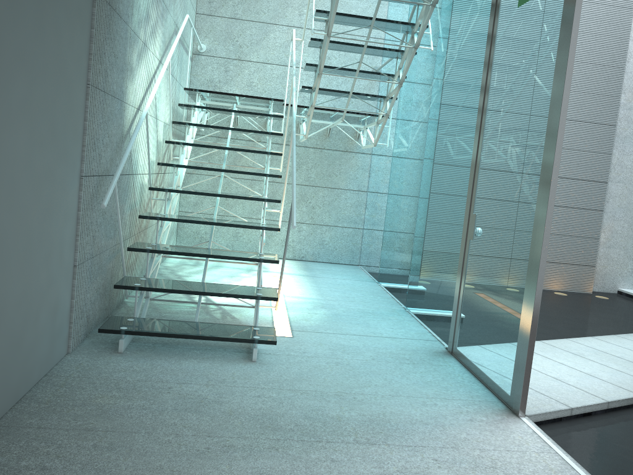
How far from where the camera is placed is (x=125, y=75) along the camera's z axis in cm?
299

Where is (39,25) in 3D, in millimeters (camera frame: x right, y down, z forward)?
(-935, -654, 1853)

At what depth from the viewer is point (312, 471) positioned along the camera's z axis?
1.71 meters

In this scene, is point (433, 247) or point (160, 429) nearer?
point (160, 429)

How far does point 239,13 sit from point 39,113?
13.3ft

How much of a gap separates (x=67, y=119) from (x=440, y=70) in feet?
8.35

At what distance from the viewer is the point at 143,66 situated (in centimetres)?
342

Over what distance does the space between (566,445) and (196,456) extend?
1.49m

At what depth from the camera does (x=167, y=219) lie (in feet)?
10.6

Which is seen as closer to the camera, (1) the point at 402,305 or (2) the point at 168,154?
(1) the point at 402,305

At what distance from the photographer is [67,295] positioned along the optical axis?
242 centimetres

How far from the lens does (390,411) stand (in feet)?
7.32

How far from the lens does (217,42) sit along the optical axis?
5.59 meters

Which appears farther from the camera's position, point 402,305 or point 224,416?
point 402,305

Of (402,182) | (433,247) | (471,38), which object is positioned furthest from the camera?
(402,182)

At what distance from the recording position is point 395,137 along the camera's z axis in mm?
4901

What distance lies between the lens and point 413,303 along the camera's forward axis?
391 cm

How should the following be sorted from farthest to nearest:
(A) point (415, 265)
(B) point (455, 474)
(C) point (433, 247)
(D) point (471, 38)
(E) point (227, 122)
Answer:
(E) point (227, 122) → (A) point (415, 265) → (C) point (433, 247) → (D) point (471, 38) → (B) point (455, 474)

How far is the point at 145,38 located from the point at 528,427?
2.99 metres

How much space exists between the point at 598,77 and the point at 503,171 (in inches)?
159

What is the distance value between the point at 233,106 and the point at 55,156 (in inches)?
110

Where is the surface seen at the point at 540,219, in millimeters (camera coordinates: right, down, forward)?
(935, 6, 2285)

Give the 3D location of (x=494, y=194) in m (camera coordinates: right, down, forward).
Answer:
(0.90, -0.12, 2.76)
